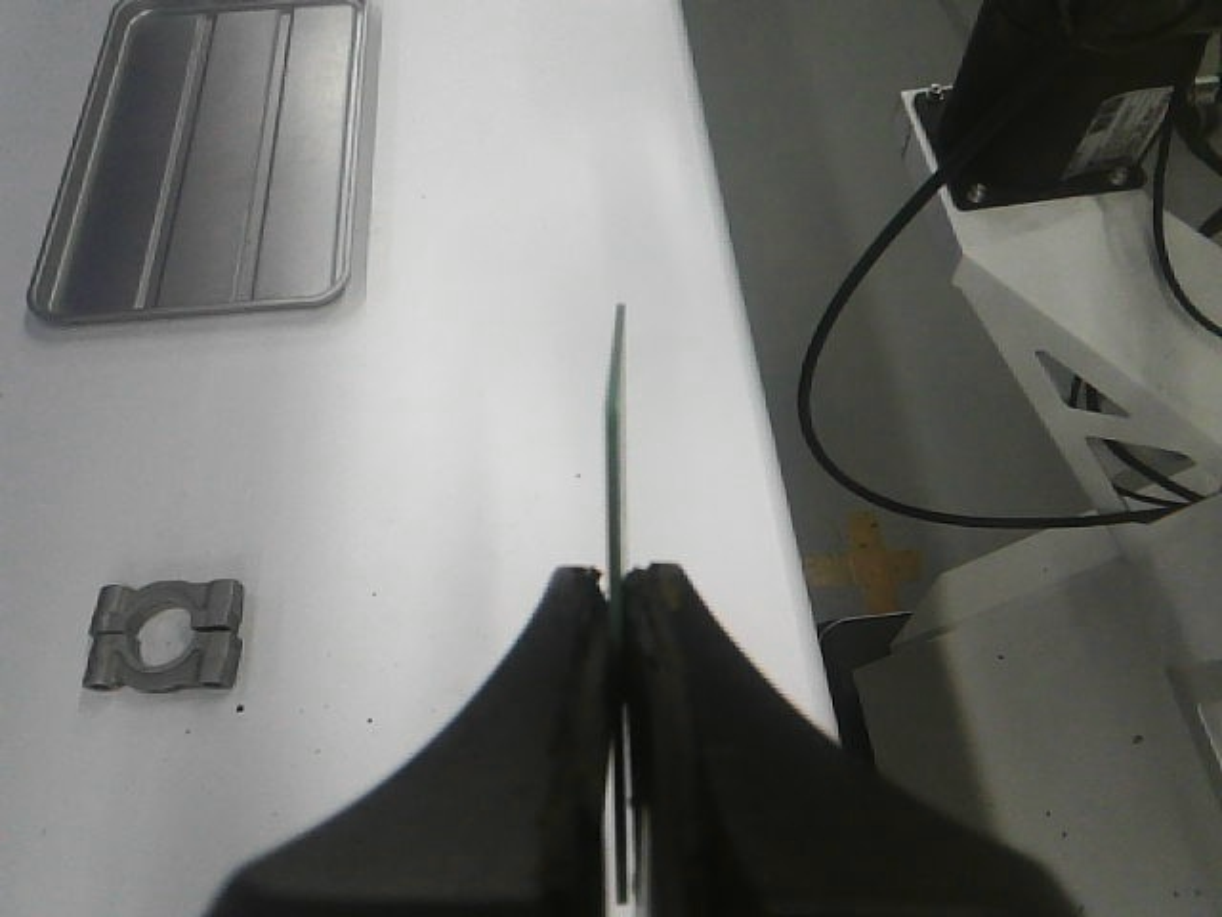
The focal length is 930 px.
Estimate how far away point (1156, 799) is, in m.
0.563
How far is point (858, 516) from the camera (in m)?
1.242
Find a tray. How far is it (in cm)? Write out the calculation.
Location: (205, 201)
Endpoints: (69, 161), (358, 161)
Size in pixels = 358 - 69 = 289 px
Real size ≈ 14.7 cm
Distance from the camera = focal length · real size / size in pixels = 930 · 14.7 / 289 = 47.3 cm
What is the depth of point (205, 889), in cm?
31.3
